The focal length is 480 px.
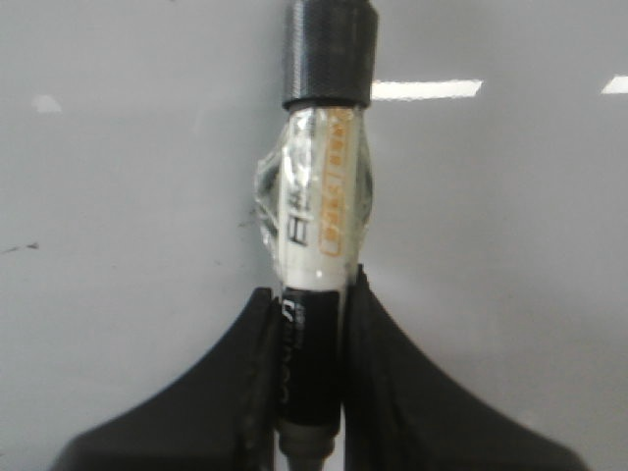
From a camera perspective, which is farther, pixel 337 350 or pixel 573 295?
pixel 573 295

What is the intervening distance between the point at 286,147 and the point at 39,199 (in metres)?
0.07

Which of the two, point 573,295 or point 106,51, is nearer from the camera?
point 106,51

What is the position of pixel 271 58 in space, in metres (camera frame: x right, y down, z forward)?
(-0.011, -0.041, 0.126)

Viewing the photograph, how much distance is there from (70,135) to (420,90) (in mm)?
93

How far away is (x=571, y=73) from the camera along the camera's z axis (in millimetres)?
134

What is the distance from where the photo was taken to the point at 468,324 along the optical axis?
0.14 metres

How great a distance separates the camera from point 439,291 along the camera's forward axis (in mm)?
143

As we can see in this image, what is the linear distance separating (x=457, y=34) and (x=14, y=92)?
11.6 centimetres

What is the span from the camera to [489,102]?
5.26 inches

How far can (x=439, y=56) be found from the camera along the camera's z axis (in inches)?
5.13

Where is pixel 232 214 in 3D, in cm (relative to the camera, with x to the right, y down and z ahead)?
(-2.3, 0.0, 13.3)

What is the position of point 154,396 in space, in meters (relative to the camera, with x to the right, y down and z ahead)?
(-0.024, 0.027, 0.072)

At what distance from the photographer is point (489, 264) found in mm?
142

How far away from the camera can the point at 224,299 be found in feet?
0.45

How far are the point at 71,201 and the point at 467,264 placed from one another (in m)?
0.11

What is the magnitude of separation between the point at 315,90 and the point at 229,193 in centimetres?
4.2

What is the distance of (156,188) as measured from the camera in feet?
0.43

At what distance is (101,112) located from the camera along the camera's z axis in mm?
125

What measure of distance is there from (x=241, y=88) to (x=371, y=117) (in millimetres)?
36
